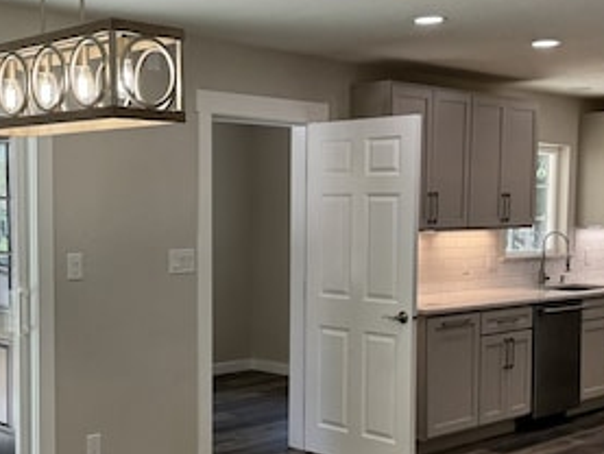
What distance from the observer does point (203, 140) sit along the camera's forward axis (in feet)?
17.3

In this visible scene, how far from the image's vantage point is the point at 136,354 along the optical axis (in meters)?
4.95

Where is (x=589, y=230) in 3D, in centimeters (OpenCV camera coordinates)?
(245, 4, 837)

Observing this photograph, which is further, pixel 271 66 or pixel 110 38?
pixel 271 66

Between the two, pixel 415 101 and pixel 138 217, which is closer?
pixel 138 217

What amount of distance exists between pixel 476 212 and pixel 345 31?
1959mm

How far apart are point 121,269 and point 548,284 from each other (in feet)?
13.7

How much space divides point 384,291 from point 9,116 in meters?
3.11

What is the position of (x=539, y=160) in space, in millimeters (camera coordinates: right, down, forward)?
(1934, -535, 8009)

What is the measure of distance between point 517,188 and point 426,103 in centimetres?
115

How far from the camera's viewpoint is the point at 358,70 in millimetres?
6222

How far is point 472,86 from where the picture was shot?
711 centimetres

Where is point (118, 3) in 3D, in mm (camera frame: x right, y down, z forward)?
(-840, -1018, 4419)

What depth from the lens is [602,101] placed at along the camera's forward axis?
8324mm

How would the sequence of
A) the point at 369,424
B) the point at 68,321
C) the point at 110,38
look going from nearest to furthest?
1. the point at 110,38
2. the point at 68,321
3. the point at 369,424

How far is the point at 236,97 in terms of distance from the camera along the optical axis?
5.41 metres

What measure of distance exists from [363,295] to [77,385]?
5.72 feet

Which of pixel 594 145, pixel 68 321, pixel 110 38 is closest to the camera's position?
pixel 110 38

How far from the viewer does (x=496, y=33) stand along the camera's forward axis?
5.23 metres

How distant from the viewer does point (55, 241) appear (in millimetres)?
4585

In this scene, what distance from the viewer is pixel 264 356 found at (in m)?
8.78

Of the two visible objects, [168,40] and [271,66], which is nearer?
[168,40]

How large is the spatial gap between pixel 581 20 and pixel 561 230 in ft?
11.5
